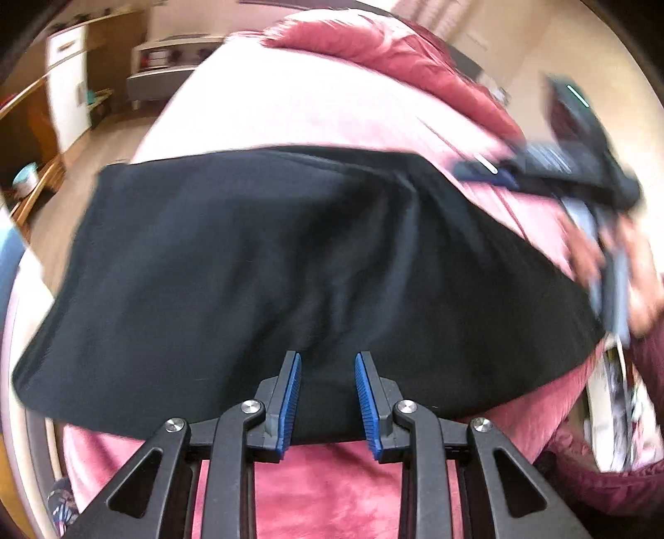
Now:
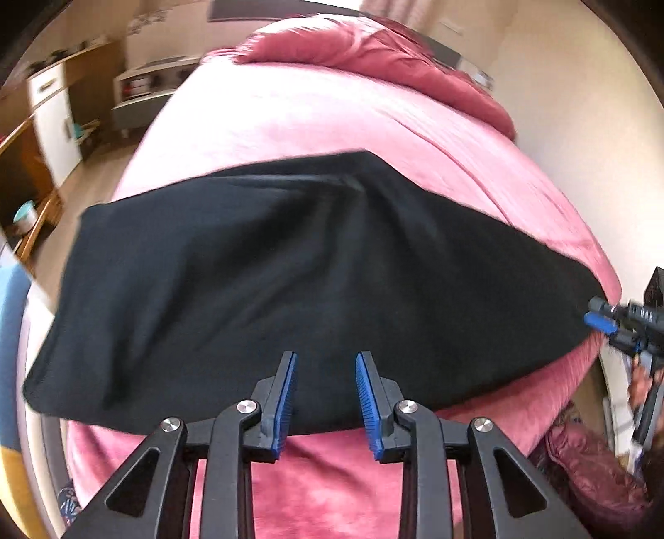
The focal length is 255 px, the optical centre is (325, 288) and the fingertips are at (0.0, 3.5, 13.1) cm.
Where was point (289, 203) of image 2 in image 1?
[349, 189]
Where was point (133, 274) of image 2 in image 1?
[155, 246]
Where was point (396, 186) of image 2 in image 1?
[444, 191]
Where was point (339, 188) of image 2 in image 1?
[392, 184]
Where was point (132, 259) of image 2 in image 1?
[156, 229]
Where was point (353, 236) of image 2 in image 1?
[406, 233]
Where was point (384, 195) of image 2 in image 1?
[433, 198]
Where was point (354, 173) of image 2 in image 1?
[405, 172]
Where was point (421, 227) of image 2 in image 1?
[463, 234]
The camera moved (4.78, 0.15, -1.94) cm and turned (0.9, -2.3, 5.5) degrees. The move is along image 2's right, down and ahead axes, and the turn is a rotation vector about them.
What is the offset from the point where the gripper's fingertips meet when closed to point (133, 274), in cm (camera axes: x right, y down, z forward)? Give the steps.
Match in image 1: (155, 246)
Lens distortion: too large to triangulate
Depth by eye ≈ 16.3 cm
Right of the camera ≈ -15.5 cm
Down from the camera ≈ -1.2 cm
From the fingertips = (right, down, depth) − fingertips = (-15.5, -1.2, 16.3) − (0.0, 3.5, 13.1) = (-15.5, -4.7, 3.2) cm
Between the fingers? no
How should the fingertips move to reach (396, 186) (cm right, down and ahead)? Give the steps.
Match in image 1: (444, 191)
Lens distortion: too large to triangulate
Depth by eye ≈ 28.0 cm
Right of the camera ≈ 8.5 cm
Down from the camera ≈ -12.3 cm
From the fingertips = (right, down, depth) − fingertips = (8.5, -12.3, 28.0) − (0.0, 3.5, 13.1) = (8.5, -15.8, 14.9) cm
Between the fingers? no
